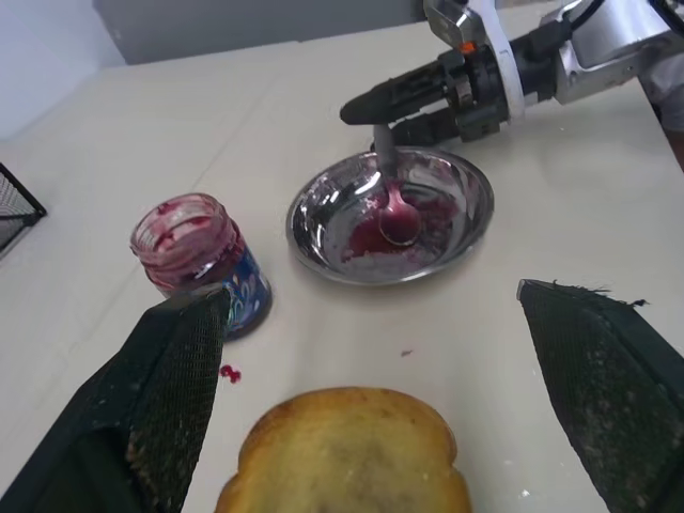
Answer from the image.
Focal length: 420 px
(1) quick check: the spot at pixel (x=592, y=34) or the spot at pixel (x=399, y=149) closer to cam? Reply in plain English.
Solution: Looking at the spot at pixel (x=592, y=34) and the spot at pixel (x=399, y=149), the camera sits closer to the spot at pixel (x=592, y=34).
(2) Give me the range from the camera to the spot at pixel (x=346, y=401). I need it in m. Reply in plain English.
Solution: The picture puts the spot at pixel (x=346, y=401) at a depth of 0.201 m.
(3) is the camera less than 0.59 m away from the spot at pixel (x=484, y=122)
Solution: yes
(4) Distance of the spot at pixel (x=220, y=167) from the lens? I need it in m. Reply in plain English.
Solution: Relative to the camera, the spot at pixel (x=220, y=167) sits at a depth of 0.420 m.
